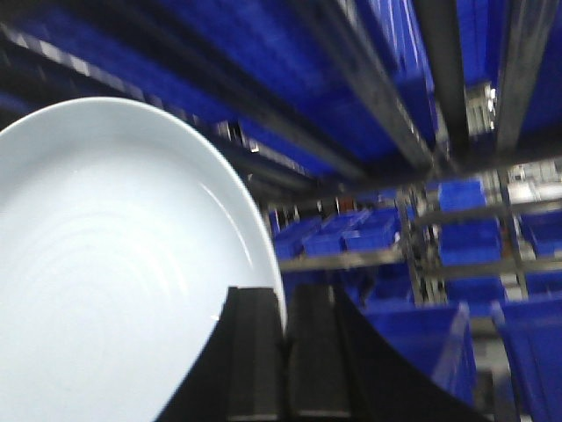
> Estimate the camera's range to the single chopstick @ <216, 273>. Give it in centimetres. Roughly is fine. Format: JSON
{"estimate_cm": null}
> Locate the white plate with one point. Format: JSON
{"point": [114, 273]}
